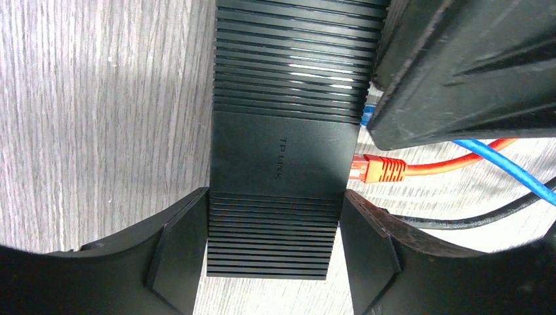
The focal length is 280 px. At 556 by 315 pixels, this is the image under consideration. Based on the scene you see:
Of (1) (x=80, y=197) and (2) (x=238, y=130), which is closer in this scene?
(2) (x=238, y=130)

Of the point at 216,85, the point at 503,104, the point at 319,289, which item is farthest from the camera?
the point at 319,289

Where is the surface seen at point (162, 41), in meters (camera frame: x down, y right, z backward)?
(-0.052, -0.052, -0.127)

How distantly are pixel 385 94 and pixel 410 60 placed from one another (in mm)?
14

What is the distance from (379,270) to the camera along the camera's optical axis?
0.270ft

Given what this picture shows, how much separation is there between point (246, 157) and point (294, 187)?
27 mm

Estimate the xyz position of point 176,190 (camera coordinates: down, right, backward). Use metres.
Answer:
(0.018, -0.056, -0.156)

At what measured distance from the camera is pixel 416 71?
88 millimetres

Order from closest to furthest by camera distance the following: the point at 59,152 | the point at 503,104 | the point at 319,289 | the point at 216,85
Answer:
the point at 503,104
the point at 216,85
the point at 59,152
the point at 319,289

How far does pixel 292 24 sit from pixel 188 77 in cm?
5.6

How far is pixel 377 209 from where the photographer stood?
10.9cm

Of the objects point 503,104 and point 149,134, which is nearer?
point 503,104

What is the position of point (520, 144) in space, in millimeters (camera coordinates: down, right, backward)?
(-9, 158, -182)

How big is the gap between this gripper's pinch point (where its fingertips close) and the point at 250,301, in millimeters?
97

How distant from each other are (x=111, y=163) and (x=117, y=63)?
1.98 inches

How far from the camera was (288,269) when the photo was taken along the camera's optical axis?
0.490 ft

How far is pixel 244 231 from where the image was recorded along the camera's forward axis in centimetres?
14.0

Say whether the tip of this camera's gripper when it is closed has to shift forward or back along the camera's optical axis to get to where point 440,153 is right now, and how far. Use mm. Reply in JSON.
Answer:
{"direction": "forward", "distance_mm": 26}

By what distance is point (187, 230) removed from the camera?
4.24 inches

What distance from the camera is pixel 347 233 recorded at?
0.121 metres

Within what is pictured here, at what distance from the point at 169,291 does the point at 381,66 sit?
0.133 m

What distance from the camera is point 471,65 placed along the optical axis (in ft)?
0.269

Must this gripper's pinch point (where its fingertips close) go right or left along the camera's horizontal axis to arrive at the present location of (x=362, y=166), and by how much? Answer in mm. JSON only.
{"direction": "right", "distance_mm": 46}

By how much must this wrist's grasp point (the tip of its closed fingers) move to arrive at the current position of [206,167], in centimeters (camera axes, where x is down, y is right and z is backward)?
(-1.3, -3.6, -0.5)

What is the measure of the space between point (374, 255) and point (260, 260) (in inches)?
2.95

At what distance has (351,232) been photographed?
11.4 cm
